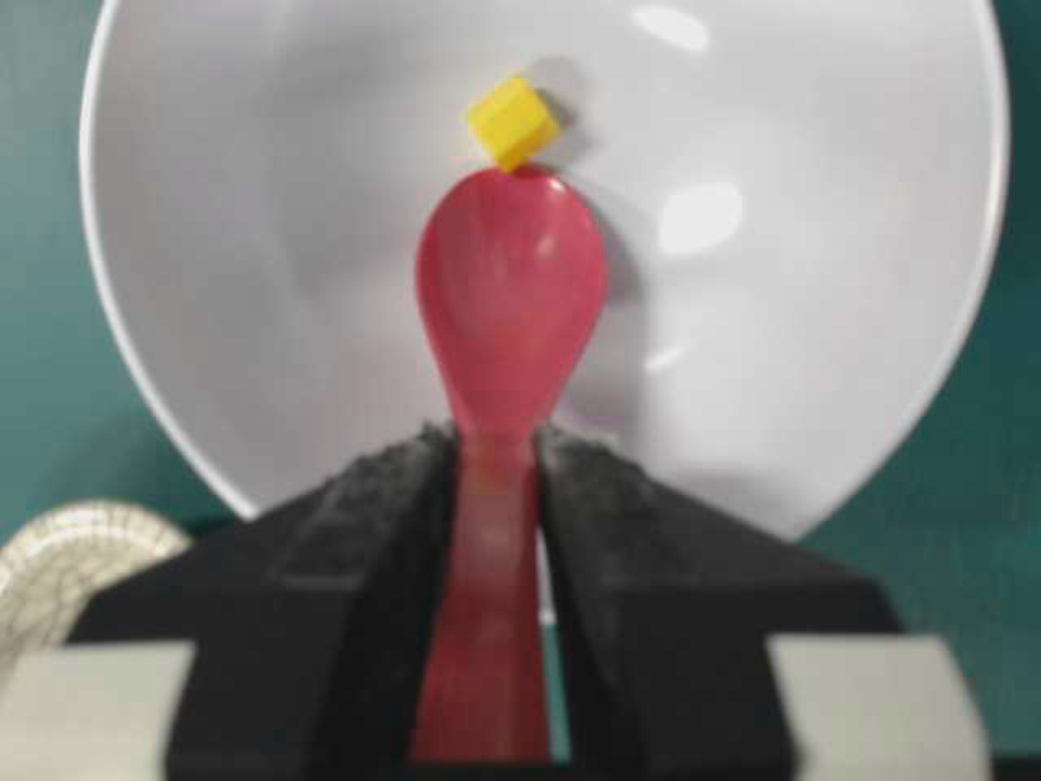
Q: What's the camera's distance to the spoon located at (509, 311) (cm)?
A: 19.6 centimeters
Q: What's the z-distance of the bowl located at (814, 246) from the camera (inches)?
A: 8.1 inches
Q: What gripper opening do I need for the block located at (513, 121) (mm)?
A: 14 millimeters
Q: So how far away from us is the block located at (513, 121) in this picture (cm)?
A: 21.3 centimeters
